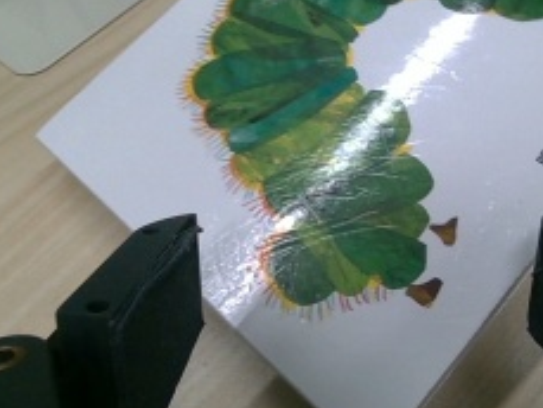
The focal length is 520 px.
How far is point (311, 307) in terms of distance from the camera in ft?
0.367

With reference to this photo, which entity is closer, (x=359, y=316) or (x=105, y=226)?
(x=359, y=316)

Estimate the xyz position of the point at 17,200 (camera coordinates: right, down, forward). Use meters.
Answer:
(-0.078, -0.001, 0.167)

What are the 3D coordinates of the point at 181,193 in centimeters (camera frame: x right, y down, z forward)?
(-2.2, -0.3, 13.1)

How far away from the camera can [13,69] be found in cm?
20.3

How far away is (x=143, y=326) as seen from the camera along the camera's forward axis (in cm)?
7.3

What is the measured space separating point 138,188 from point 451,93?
0.083 m

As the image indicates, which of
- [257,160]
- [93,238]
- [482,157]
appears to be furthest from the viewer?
[93,238]

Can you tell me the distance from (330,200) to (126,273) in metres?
0.058

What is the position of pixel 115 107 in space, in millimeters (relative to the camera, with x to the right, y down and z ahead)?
(-44, -27, 152)

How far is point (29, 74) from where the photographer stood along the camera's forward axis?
200 millimetres

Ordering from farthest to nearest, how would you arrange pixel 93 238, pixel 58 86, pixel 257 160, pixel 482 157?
pixel 58 86
pixel 93 238
pixel 257 160
pixel 482 157

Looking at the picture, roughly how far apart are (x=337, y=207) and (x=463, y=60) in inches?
2.00

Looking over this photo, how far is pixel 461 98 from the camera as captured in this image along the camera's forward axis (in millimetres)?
123

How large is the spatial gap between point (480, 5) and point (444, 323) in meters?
0.086

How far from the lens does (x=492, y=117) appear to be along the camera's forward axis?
10.8 centimetres

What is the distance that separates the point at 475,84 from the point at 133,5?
144 millimetres

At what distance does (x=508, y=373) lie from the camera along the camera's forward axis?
109 mm

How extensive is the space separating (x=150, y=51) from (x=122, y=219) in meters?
0.058

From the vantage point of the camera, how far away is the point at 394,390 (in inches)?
3.96

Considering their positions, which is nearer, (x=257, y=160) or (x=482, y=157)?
(x=482, y=157)

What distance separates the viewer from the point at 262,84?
141 mm

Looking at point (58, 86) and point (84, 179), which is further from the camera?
point (58, 86)
